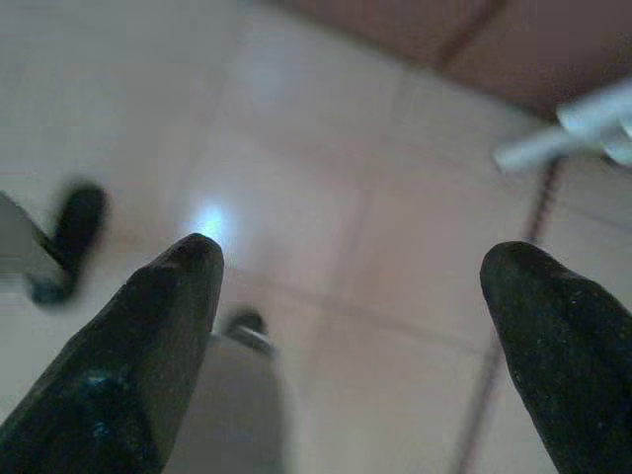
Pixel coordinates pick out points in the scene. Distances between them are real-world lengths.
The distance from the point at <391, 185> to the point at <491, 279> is 0.593 metres.
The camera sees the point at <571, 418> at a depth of 0.067 metres.
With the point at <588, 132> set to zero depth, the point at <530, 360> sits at -0.480 metres.
